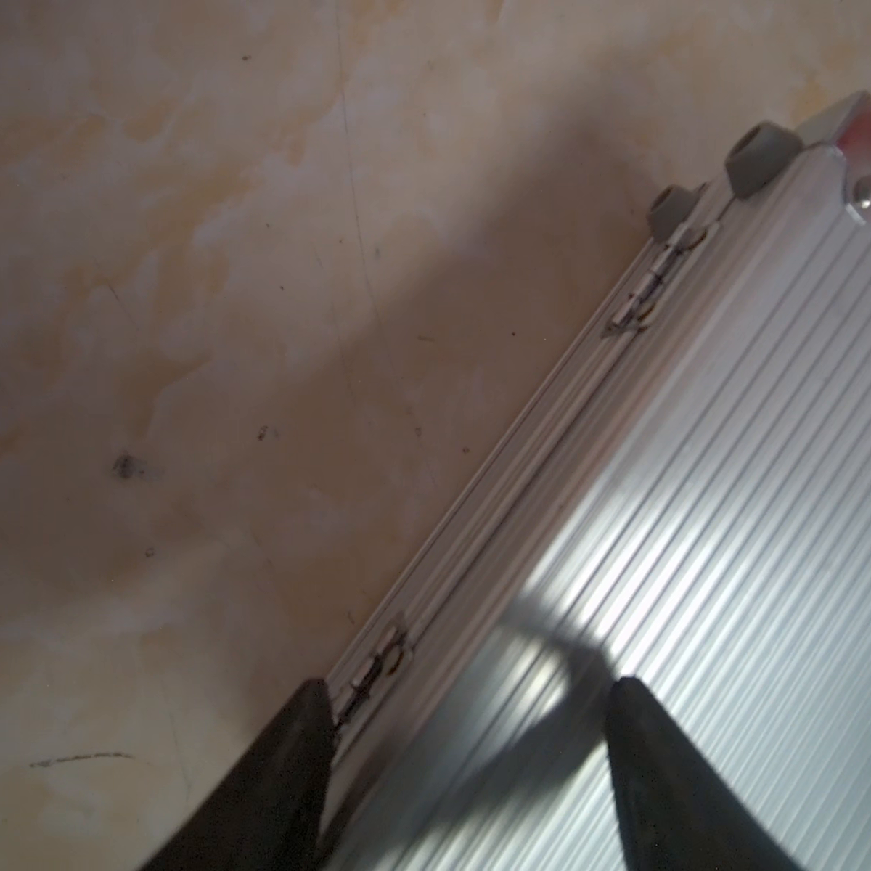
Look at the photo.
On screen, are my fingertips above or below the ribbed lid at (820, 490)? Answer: below
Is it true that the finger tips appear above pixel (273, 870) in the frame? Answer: yes
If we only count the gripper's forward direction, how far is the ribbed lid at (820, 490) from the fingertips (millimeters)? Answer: 24 mm
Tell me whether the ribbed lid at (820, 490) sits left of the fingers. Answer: no
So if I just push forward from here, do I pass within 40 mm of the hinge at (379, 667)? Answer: yes
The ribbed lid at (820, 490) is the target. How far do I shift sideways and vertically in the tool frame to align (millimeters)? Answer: right by 76 mm, then up by 31 mm
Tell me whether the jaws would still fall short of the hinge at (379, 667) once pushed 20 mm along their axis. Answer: no
